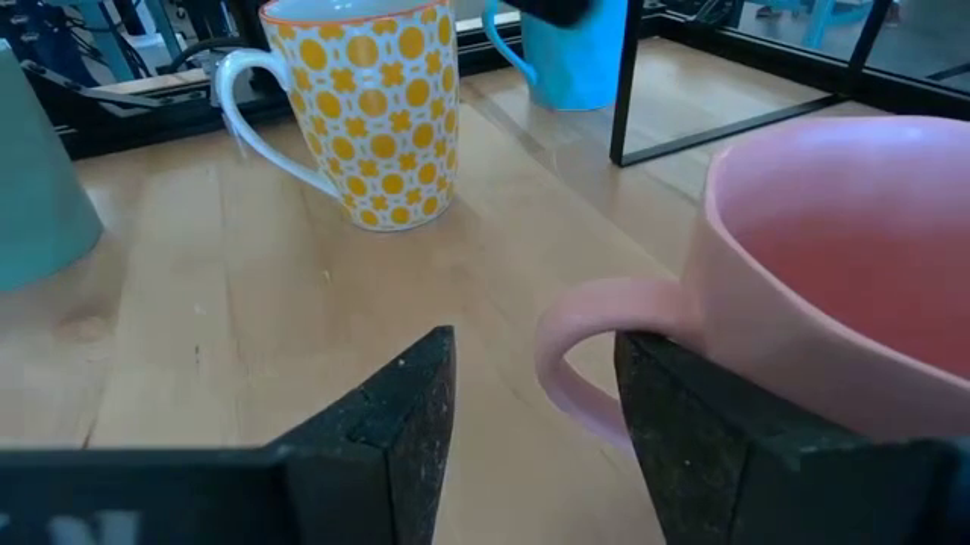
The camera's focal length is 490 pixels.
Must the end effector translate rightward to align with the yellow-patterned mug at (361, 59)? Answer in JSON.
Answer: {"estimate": false}
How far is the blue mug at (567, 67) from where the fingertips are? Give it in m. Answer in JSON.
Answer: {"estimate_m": 0.296}
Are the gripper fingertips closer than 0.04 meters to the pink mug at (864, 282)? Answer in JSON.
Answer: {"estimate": false}
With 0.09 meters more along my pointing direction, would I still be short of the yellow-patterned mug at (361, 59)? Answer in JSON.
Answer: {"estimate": true}
